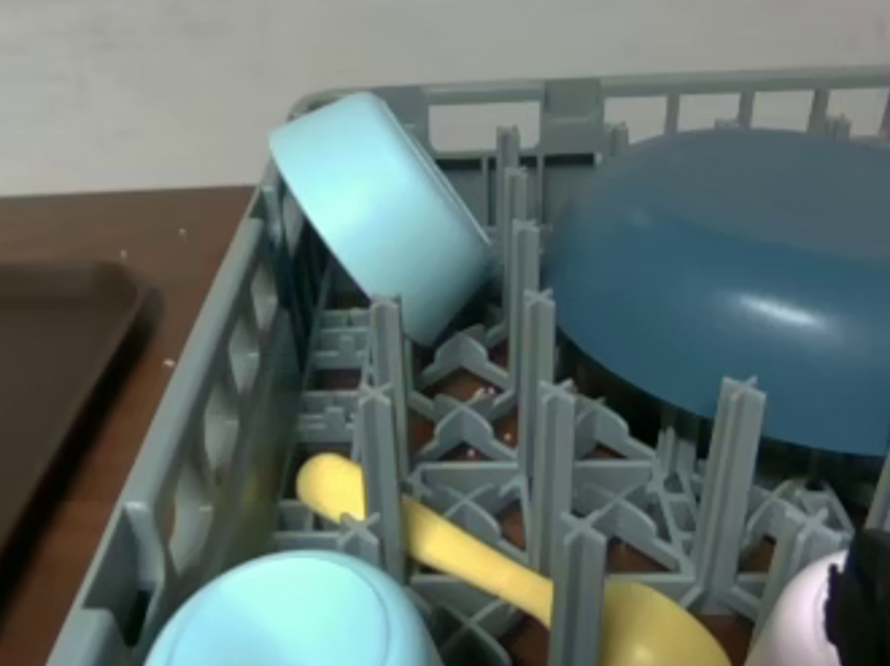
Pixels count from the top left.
Question: Lateral offset, tool tip to the blue plate at pixel (799,260)? Give it in cm.
Answer: right by 13.5

Question: Tell me the distance from the viewpoint to the blue plate at pixel (799,260). Give it in cm.
Answer: 28.7

